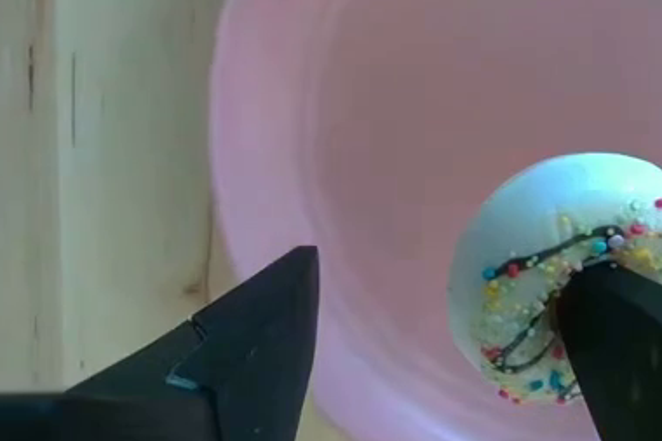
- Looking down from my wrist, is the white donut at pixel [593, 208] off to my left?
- nope
